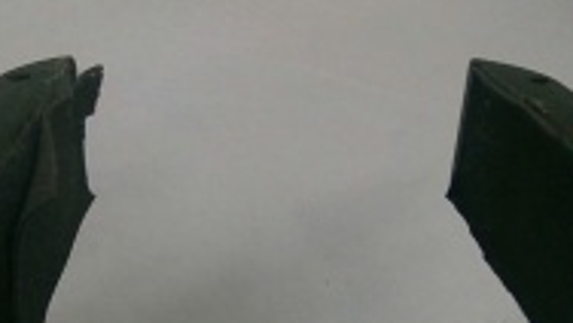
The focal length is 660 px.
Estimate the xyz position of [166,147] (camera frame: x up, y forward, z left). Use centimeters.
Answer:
(0.3, 16.2, 3.0)

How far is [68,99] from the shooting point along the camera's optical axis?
0.10 m

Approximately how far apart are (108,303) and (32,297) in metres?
0.05

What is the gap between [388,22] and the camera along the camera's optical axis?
0.21 m

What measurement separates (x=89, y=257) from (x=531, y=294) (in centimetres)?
8.9

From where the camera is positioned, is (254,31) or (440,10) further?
(440,10)

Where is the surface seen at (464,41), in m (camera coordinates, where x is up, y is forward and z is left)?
(0.037, 0.207, -0.054)

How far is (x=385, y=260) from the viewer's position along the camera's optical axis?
0.503 ft

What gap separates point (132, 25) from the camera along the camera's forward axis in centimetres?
18.7

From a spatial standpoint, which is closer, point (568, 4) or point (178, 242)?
point (178, 242)

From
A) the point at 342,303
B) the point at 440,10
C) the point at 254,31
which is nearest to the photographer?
the point at 342,303

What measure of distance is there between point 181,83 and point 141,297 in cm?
6.3

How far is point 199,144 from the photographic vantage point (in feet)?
0.54

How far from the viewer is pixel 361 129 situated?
6.96 inches

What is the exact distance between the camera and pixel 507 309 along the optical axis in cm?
15.1

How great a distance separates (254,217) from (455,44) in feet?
0.30

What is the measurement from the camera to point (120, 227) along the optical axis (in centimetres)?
14.6

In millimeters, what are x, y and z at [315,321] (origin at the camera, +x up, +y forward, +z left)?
(-34, 141, -6)

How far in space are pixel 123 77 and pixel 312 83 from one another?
0.05 m

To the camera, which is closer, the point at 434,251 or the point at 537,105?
the point at 537,105

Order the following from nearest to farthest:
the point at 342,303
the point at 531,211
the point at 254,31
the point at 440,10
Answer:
the point at 531,211 < the point at 342,303 < the point at 254,31 < the point at 440,10

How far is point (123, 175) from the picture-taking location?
0.508 feet

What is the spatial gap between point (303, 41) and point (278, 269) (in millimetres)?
76
